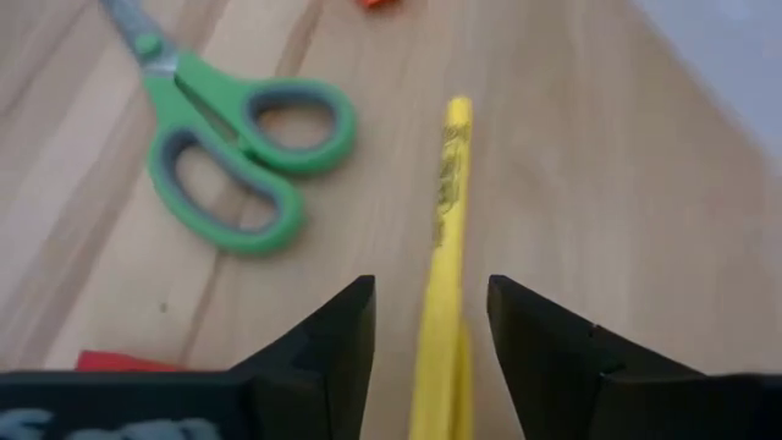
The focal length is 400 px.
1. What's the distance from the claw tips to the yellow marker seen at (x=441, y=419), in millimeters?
38 millimeters away.
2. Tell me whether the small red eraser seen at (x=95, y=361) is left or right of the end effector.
Confirmed: left.
